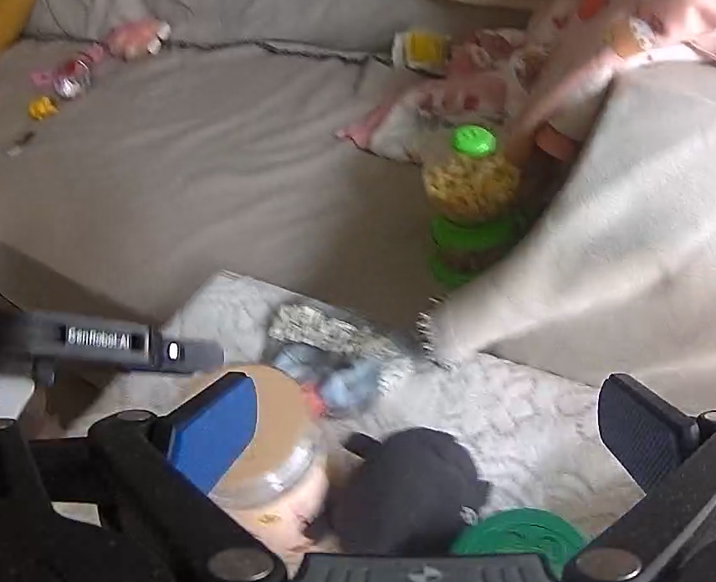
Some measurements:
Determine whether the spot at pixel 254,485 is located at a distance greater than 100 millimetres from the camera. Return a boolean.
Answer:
true
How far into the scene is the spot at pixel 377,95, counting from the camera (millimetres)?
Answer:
around 867 millimetres
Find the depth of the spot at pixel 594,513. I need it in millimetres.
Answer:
around 333 millimetres
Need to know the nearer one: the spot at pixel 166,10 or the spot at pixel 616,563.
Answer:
the spot at pixel 616,563
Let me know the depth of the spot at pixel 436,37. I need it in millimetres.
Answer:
around 908 millimetres
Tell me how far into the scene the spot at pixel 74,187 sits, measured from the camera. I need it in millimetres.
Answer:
around 849 millimetres
